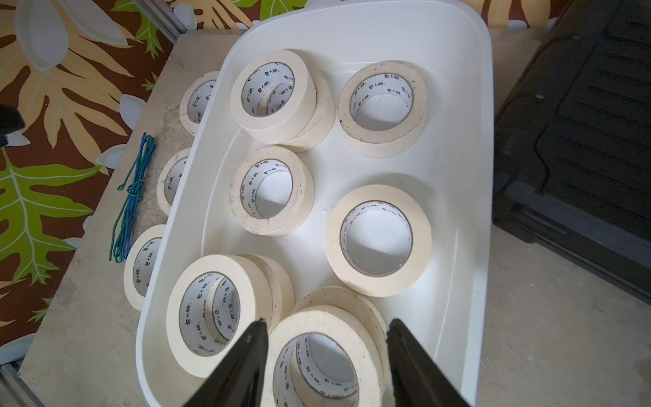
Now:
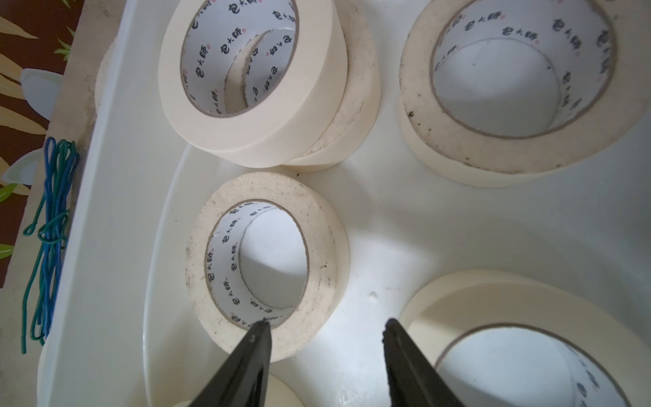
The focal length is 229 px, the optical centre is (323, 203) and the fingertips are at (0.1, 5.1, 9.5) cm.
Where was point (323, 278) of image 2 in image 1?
[299, 191]
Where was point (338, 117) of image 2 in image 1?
[311, 121]
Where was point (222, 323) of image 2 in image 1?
[247, 217]
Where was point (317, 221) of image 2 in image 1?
[298, 166]
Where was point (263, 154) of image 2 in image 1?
[275, 135]
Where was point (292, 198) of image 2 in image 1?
[287, 157]
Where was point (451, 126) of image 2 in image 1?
[356, 125]
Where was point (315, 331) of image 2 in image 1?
[294, 221]
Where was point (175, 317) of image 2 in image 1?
[218, 224]
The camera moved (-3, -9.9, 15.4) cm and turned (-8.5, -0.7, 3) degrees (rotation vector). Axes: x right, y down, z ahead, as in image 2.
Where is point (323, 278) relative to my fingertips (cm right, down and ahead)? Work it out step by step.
Same point in image 1: (299, 191)
Lens distortion: small
With the camera's turn undone = (299, 191) rotated by (8.5, 0.7, -3) degrees = (300, 158)
Shift in y = 158 - 278 = -120 px
Pixels from centre = 158 - 203 = -45 px
Depth = (focal length * move down - pixels from centre * move ahead) / shift = (229 * (-9.9) - (-45) * 15.4) / (-120) = (-2267.1 - (-693)) / (-120) = -1574.1 / (-120) = 13.1 cm
Right of the camera: about 0.0 cm
Down from the camera: about 4.0 cm
From the fingertips = (right, down, depth) - fingertips = (0.0, 4.0, 13.1) - (0.1, 5.1, 9.5) = (-0.1, -1.1, 3.6) cm
If I closed now, would that point be between the fingertips? no
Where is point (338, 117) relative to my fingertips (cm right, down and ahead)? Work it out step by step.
Same point in image 1: (311, 121)
Lens distortion: small, but non-square pixels can throw off triangulation
Estimated depth: about 14.4 cm
Right of the camera: about 0.9 cm
Down from the camera: about -5.0 cm
From the fingertips = (right, down, depth) - fingertips = (0.9, -5.0, 14.4) - (0.1, 5.1, 9.5) = (0.8, -10.1, 4.9) cm
If I closed now, would that point be between the fingertips? no
